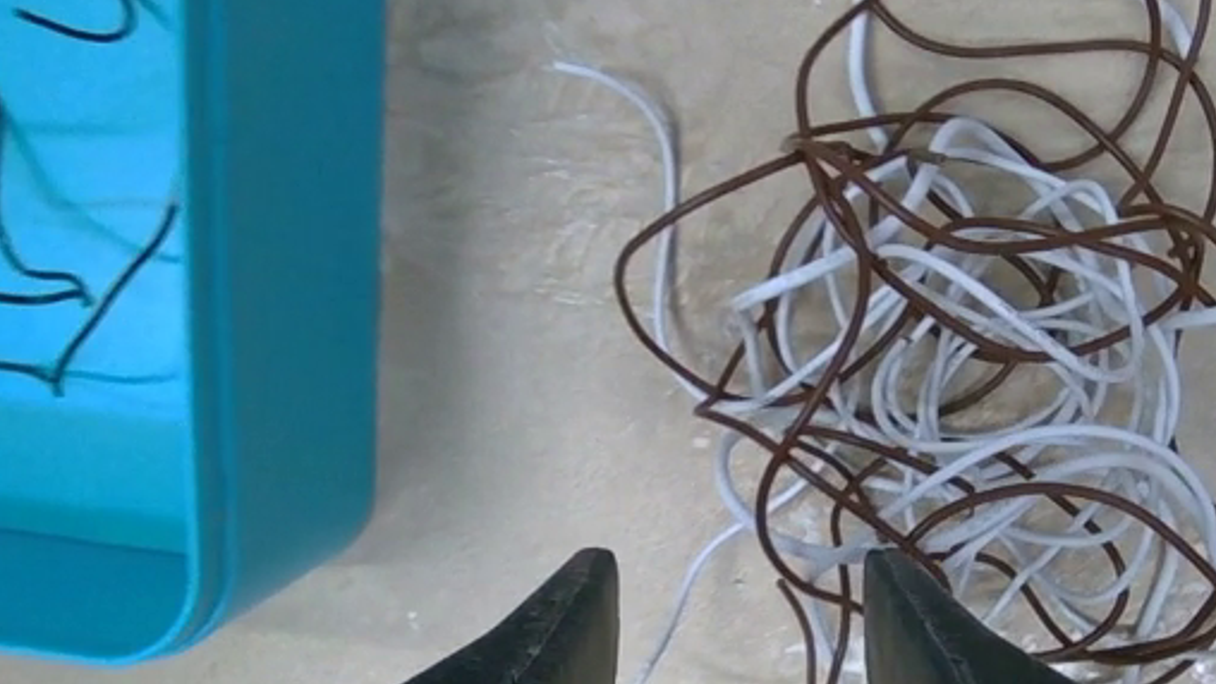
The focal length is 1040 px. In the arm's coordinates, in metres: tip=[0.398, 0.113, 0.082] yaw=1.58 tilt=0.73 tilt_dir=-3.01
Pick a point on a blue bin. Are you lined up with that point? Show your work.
Blue bin: at (49, 505)
Going straight down, the gripper lands at: (778, 480)
Gap right in the image: about -0.167 m
Gap up in the image: about -0.008 m
Image right, in the arm's axes = (cos(yaw), sin(yaw)) = (cos(1.58), sin(1.58)) = (-0.009, 1.000)
Image up, in the arm's axes = (-sin(yaw), cos(yaw)) = (-1.000, -0.009)
Move = gap right * image right + gap up * image up = -0.167 * (-0.009, 1.000) + (-0.008) * (-1.000, -0.009) = (0.010, -0.167) m
Target = tip + move = (0.398, 0.113) + (0.010, -0.167) = (0.408, -0.054) m
Distance to move = sqrt(0.010^2 + (-0.167)^2) = 0.167 m
Lined up (within 0.02 m)? 0.167 >= 0.02, so no
